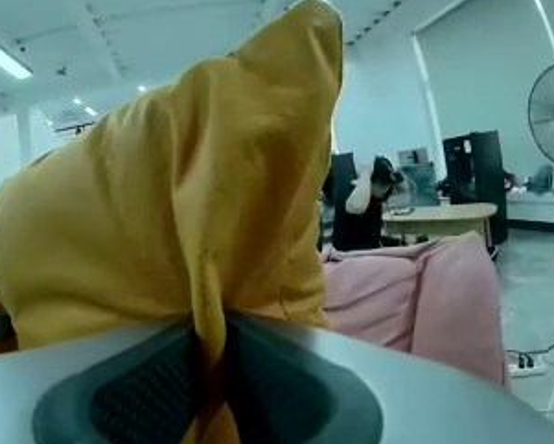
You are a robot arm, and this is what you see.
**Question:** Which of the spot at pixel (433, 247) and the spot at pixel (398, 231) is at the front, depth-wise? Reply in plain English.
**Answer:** Of the spot at pixel (433, 247) and the spot at pixel (398, 231), the camera is closer to the spot at pixel (433, 247).

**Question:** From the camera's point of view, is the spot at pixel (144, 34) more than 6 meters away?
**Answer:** No.

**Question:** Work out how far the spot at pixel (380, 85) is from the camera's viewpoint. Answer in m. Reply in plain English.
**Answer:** By my estimate, the spot at pixel (380, 85) is 4.14 meters from the camera.

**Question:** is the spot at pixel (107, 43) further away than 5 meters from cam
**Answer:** No.

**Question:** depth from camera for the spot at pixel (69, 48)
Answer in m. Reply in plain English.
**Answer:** The spot at pixel (69, 48) is at a depth of 2.25 meters.

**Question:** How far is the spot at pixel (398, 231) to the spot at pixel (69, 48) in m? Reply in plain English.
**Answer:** The direct distance between the spot at pixel (398, 231) and the spot at pixel (69, 48) works out to 4.09 meters.

